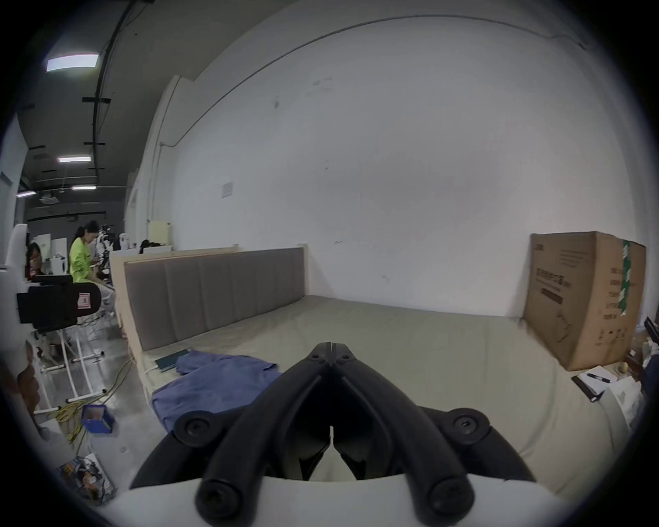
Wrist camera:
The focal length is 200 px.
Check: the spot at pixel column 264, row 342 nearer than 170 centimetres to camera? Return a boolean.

true

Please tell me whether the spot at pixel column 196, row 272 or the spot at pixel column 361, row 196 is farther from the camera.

The spot at pixel column 361, row 196.

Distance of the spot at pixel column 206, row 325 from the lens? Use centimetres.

Close to 74.6 centimetres.

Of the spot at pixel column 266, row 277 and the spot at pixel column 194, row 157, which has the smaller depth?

The spot at pixel column 266, row 277 is closer.

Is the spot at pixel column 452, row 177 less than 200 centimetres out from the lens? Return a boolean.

true

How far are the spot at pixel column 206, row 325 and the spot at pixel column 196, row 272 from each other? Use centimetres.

Just about 24.3 centimetres.

